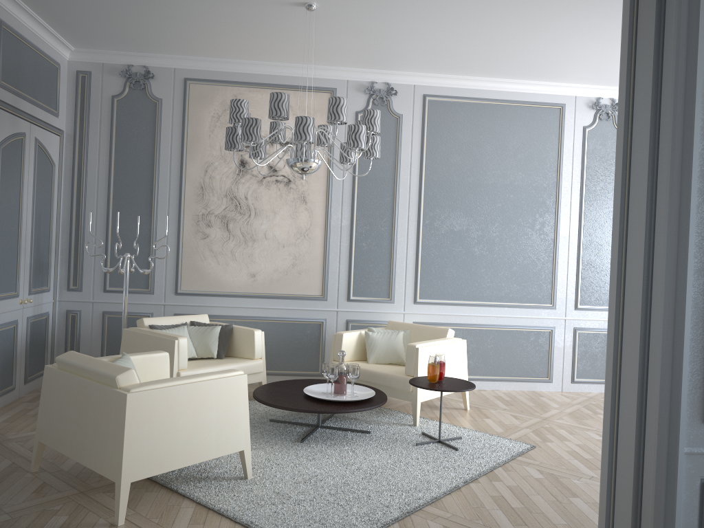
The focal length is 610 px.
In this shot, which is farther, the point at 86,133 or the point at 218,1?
the point at 86,133

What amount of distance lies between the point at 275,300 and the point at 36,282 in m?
1.86

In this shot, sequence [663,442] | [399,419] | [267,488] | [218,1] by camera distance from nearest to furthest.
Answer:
1. [663,442]
2. [267,488]
3. [218,1]
4. [399,419]

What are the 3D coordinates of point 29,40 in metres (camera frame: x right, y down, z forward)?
(-2.31, -1.53, 4.37)

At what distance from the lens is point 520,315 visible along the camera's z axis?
214 inches

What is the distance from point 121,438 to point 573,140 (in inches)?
178

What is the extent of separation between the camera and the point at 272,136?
4232 millimetres

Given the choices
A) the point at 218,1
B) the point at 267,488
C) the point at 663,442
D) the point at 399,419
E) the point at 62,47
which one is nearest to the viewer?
the point at 663,442

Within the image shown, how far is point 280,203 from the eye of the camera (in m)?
5.25

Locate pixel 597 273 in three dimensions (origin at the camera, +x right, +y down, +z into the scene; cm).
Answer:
(222, 18, 551)

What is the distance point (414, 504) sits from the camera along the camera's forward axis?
9.37 feet

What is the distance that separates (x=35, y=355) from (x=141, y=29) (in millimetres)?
2609

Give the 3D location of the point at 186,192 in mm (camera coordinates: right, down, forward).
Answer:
(-1404, -514, 5175)

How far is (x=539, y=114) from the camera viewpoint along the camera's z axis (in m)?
5.44

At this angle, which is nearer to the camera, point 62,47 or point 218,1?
point 218,1

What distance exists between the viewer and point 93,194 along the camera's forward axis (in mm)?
5109

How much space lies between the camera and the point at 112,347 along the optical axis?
16.8ft

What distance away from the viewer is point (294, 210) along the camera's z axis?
526 cm

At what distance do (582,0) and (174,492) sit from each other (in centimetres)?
354

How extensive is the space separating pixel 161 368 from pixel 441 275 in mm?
2712

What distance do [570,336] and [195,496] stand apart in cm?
380

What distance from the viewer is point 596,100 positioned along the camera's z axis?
549 centimetres
